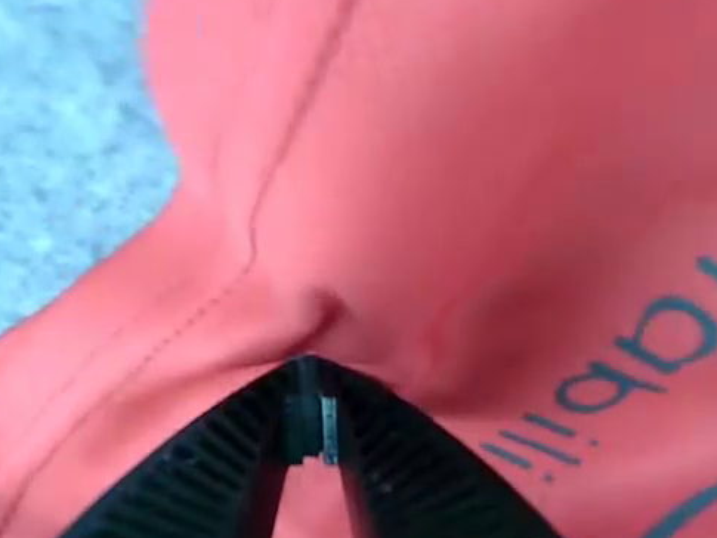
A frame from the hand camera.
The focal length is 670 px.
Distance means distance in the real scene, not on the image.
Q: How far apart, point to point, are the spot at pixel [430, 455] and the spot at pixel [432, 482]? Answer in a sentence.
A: The vector from the spot at pixel [430, 455] to the spot at pixel [432, 482] has a length of 0.6 cm.
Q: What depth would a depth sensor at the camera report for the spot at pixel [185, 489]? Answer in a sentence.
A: The z-distance from the camera to the spot at pixel [185, 489] is 9.3 cm.
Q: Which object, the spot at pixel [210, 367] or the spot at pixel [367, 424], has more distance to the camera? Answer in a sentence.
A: Seen from the camera, of the spot at pixel [210, 367] and the spot at pixel [367, 424] the further one is the spot at pixel [210, 367].
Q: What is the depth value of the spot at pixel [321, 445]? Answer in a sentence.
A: The scene depth at the spot at pixel [321, 445] is 12.3 cm.
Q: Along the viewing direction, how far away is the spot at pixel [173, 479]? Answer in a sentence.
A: The depth of the spot at pixel [173, 479] is 9.5 cm.
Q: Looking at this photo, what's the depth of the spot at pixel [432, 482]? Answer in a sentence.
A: Seen from the camera, the spot at pixel [432, 482] lies at a depth of 9.5 cm.
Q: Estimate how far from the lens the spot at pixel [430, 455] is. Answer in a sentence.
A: The camera is separated from the spot at pixel [430, 455] by 10.0 cm.
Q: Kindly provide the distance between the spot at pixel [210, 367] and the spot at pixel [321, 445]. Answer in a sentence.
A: Measured in 3D, the distance from the spot at pixel [210, 367] to the spot at pixel [321, 445] is 3.1 cm.
